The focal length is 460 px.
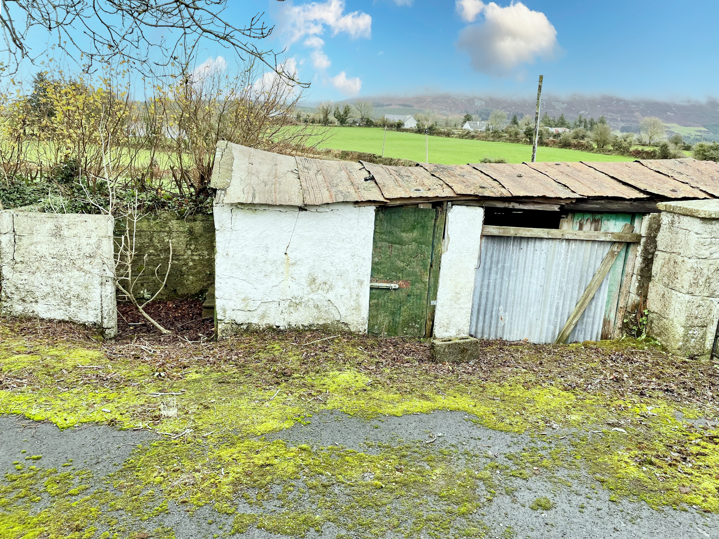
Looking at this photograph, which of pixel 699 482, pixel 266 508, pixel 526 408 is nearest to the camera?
pixel 266 508

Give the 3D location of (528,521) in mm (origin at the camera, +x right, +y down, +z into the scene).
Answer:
(1327, 1970, 3629)

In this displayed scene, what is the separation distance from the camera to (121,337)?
7242 mm

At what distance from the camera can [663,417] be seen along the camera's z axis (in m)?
5.40

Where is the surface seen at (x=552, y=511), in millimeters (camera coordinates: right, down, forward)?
(1561, 1963, 3754)

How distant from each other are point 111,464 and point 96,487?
0.31m

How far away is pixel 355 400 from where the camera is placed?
215 inches

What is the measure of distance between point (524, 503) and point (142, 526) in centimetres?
296

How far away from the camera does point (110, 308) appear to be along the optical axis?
23.1 feet

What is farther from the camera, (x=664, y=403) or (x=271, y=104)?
(x=271, y=104)

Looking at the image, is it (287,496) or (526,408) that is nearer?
(287,496)

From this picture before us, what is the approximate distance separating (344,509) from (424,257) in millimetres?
4446

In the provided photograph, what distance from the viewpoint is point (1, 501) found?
3.47m

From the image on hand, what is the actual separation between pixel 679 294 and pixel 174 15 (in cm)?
751

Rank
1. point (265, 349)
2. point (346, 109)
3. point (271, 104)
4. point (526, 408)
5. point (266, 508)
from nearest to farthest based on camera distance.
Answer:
point (266, 508) → point (526, 408) → point (265, 349) → point (271, 104) → point (346, 109)

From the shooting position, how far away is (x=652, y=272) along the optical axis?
745cm

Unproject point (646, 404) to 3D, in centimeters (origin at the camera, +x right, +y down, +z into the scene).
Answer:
(352, 166, 569)

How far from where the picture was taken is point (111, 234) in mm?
6840

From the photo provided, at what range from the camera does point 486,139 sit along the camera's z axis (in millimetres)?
38312

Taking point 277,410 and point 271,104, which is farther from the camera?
point 271,104

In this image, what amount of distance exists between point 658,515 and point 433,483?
1823mm

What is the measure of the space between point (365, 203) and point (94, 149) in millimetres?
6605

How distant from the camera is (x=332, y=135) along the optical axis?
48.6ft
